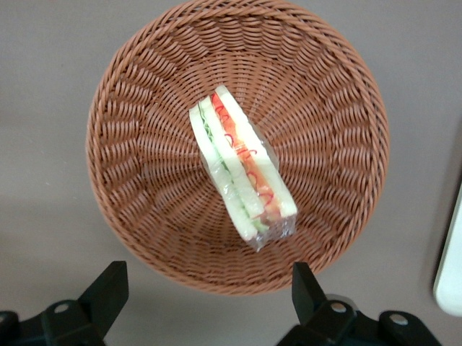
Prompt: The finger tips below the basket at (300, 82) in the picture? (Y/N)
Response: Y

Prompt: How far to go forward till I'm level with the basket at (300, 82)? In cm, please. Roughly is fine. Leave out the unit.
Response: 15

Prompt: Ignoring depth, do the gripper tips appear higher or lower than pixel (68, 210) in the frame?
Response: lower

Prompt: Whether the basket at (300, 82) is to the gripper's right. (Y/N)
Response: Y

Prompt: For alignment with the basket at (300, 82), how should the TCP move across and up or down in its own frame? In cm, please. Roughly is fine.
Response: right by 8 / up by 13

